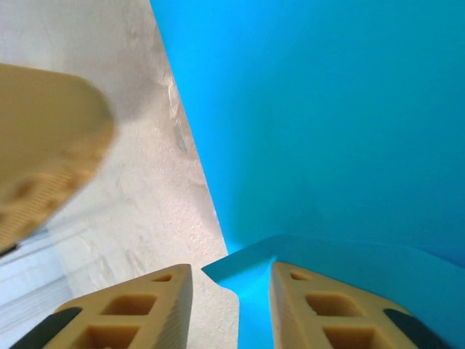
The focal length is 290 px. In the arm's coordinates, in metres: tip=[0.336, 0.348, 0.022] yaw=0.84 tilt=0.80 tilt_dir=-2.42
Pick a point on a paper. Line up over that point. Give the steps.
Paper: at (327, 131)
Spot straight below the gripper: (235, 274)
Gap right in the picture ≈ 0.023 m
Gap up in the picture ≈ 0.050 m
Picture right, in the arm's axes = (cos(yaw), sin(yaw)) = (cos(0.84), sin(0.84)) = (0.667, 0.745)
Picture up, in the arm's axes = (-sin(yaw), cos(yaw)) = (-0.745, 0.667)
Move = gap right × picture right + gap up × picture up = 0.023 × (0.667, 0.745) + 0.050 × (-0.745, 0.667) = (-0.022, 0.050) m
Goal = tip + move = (0.336, 0.348) + (-0.022, 0.050) = (0.314, 0.398) m
Length of the move = √((-0.022)² + 0.050²) = 0.055 m
Lined up already (within 0.02 m)? 0.055 ≥ 0.02, so no
